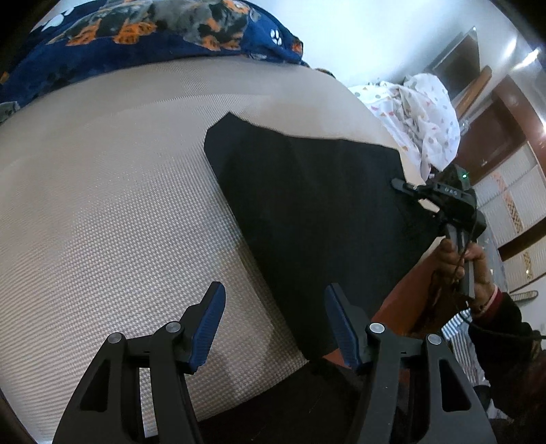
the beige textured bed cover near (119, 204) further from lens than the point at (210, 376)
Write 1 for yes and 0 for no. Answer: 1
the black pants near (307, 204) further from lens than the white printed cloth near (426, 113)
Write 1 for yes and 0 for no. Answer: 0
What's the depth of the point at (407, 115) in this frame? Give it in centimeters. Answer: about 74.0 centimeters
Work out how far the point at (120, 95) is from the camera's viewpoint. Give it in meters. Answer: about 0.192 meters
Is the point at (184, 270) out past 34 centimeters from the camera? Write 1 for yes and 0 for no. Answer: 0
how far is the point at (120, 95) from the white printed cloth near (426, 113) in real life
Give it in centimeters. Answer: about 111.9 centimeters
